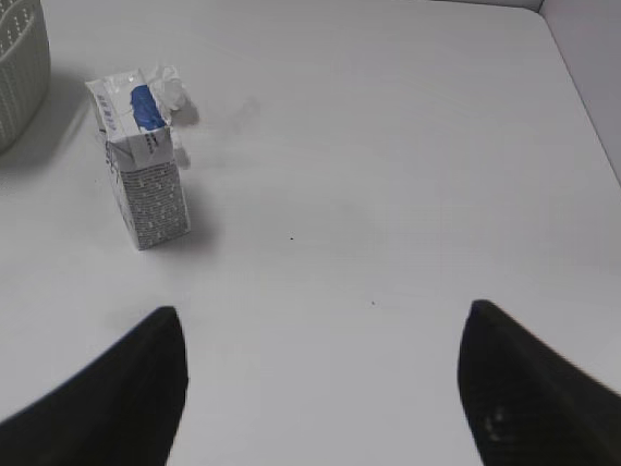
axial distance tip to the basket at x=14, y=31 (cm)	33
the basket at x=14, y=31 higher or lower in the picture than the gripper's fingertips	higher
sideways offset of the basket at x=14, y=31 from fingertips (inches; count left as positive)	9
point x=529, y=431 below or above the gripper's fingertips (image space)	below
